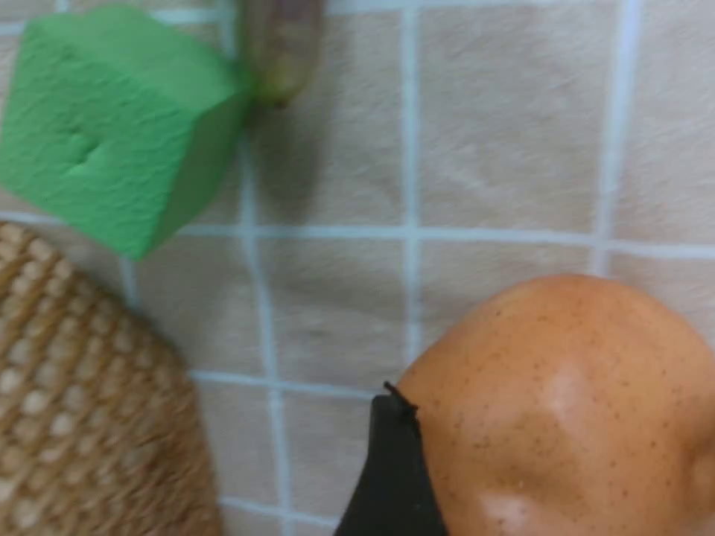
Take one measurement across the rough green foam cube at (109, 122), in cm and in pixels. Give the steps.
Real span: about 4.5 cm
Opposite edges: (13, 74), (220, 177)
Span in the image = sqrt((220 - 13)^2 + (177 - 74)^2) = 231 px
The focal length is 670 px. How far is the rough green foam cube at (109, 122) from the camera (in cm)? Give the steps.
Depth = focal length * real span / span in the image = 670 * 4.5 / 231 = 13.1 cm
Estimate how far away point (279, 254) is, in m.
0.166
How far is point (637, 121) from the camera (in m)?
0.127
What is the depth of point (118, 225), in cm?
13.2
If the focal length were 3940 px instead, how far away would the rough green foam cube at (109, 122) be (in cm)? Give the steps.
Depth = focal length * real span / span in the image = 3940 * 4.5 / 231 = 76.8 cm
